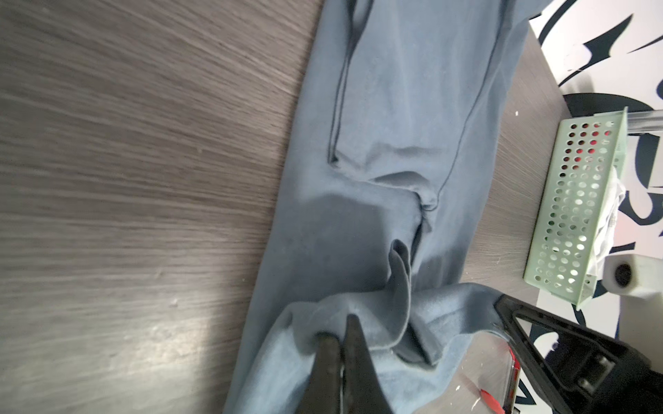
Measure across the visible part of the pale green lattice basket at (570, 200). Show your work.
True size ≈ 31.8 cm
Edge pixels: (559, 297), (602, 113)
Size in pixels = √((602 - 559)² + (297 - 113)²) = 189 px
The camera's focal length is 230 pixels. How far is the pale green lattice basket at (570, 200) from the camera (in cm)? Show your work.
Distance from the camera = focal length · true size / size in pixels = 230 · 31.8 / 189 = 38.7 cm
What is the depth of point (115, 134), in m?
0.092
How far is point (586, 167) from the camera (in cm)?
41.6
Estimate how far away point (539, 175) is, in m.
0.435
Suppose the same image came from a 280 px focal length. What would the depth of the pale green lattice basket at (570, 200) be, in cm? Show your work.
Distance from the camera = focal length · true size / size in pixels = 280 · 31.8 / 189 = 47.1 cm
